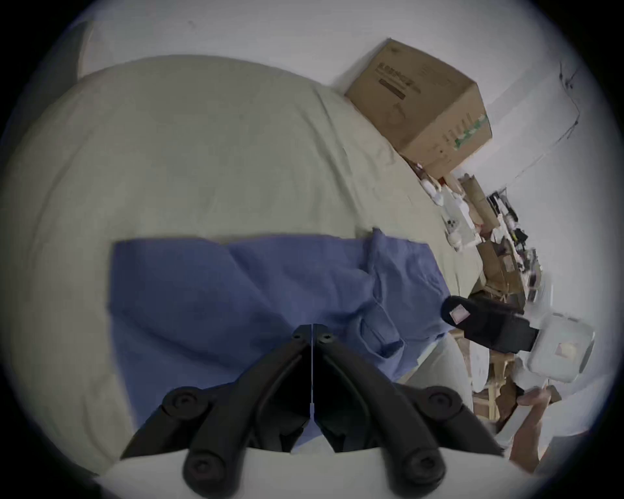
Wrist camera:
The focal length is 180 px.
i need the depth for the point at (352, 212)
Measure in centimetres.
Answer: Approximately 26.3 cm.
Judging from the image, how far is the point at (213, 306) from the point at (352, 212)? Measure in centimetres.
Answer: Approximately 21.7 cm.
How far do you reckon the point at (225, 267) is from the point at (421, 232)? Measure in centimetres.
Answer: Approximately 39.5 cm.
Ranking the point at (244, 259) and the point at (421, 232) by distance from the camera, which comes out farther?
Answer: The point at (421, 232).
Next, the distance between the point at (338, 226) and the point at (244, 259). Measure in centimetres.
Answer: Approximately 13.1 cm.
